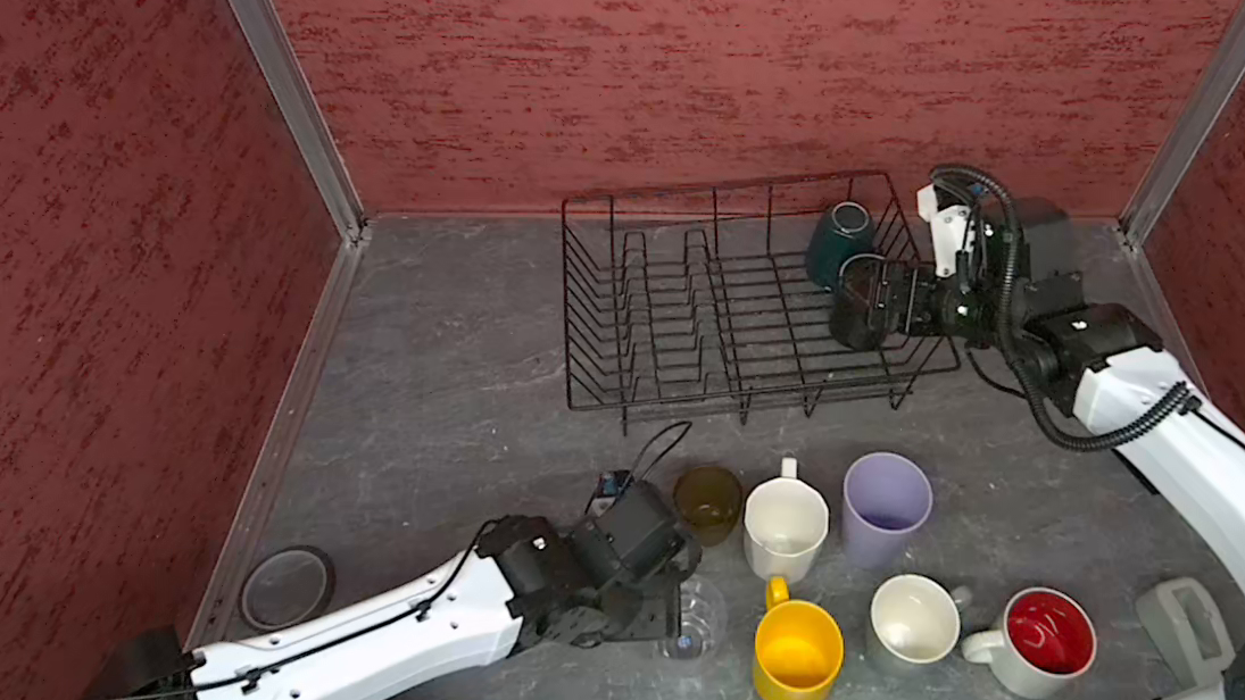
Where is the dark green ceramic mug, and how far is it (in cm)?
(847, 231), 105.0 cm
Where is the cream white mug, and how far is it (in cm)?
(911, 616), 82.7 cm
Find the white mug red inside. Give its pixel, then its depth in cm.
(1045, 640), 83.6 cm
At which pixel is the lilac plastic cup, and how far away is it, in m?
(890, 494), 0.854 m
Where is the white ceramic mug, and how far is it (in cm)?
(785, 517), 87.7 cm
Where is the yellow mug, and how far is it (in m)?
(798, 647), 0.833 m
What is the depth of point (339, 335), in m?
1.116
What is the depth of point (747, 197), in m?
1.246
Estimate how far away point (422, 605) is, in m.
0.510
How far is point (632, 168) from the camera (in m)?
1.197
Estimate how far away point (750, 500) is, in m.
0.834
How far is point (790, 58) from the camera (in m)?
1.053
